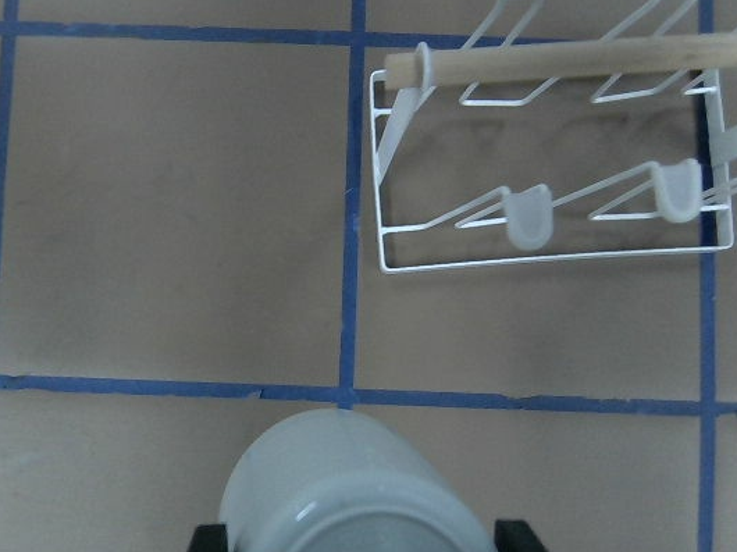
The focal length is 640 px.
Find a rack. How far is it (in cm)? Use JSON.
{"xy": [529, 213], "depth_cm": 27.2}
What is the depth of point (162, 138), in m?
0.431
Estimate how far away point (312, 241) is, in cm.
42.7
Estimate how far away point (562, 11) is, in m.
0.432
